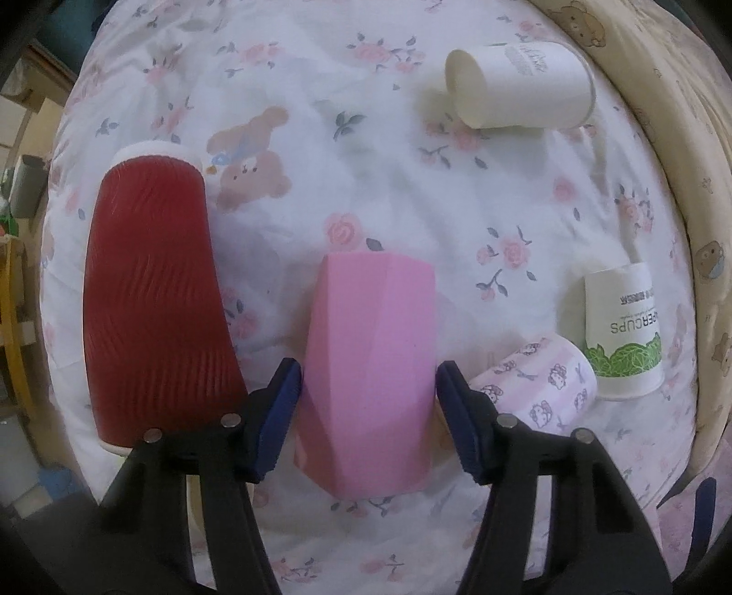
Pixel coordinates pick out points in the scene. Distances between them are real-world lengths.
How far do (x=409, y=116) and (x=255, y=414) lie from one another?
0.556 feet

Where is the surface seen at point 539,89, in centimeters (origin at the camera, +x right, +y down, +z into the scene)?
(9.3, -11.0, 10.1)

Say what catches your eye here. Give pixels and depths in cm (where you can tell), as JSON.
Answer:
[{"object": "flowered bed sheet", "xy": [375, 151], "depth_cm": 14.3}, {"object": "pink-patterned cup", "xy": [540, 389], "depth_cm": 10.0}, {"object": "red ribbed cup", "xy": [156, 311], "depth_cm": 8.1}, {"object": "pink faceted cup", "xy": [371, 371], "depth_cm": 9.7}, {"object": "white cup", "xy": [522, 87], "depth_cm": 10.2}, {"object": "green-printed paper cup", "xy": [625, 334]}]

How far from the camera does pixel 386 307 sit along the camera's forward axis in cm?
10.2

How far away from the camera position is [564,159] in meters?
0.155

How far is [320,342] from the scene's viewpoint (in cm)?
10.4

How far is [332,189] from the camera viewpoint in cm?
14.1

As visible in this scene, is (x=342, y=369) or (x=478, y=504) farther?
(x=478, y=504)

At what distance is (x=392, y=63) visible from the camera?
0.460 feet

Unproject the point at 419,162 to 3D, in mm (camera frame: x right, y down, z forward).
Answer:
(29, -74, 145)

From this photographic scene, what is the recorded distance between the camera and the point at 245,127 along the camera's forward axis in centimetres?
13.4

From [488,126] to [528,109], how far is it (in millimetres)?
29

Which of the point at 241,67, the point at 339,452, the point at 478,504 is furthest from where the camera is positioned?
the point at 478,504

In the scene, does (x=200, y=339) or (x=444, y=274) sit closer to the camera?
(x=200, y=339)

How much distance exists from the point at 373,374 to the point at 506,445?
0.052m

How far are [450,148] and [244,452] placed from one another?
176mm

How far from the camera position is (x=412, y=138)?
144mm

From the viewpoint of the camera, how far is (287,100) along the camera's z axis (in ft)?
0.445
